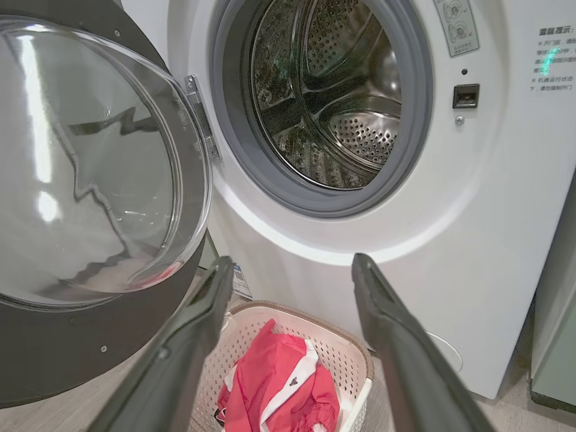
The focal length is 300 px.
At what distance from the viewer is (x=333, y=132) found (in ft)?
2.533

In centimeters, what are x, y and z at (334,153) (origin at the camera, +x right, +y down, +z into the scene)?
(12.3, -16.2, 77.8)

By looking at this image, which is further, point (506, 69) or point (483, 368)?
point (483, 368)

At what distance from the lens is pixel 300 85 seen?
2.384 ft

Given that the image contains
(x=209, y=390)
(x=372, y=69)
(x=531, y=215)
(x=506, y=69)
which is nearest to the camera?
(x=506, y=69)

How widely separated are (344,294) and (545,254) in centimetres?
30.2

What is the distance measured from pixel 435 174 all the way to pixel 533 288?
17.0 centimetres

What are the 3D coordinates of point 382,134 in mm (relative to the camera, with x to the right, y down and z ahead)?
(230, -197, 714)

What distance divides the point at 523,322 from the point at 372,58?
0.585 m

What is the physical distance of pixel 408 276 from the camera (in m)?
0.421

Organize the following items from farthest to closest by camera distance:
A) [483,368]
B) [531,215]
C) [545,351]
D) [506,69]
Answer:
[483,368], [545,351], [531,215], [506,69]

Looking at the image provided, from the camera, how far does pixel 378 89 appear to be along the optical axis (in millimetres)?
688

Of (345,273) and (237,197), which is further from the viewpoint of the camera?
(237,197)

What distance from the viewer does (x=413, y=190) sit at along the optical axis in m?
0.371

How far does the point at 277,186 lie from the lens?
51.5cm

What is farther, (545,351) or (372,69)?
(372,69)

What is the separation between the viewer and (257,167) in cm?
52.1

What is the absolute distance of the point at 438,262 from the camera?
380 mm

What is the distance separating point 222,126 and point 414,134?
314 millimetres

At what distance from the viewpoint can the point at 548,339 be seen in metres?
0.361

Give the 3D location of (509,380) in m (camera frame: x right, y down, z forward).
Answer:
(0.391, 0.290, 0.498)

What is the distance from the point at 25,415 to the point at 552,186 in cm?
101.2

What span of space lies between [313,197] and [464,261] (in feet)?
0.784
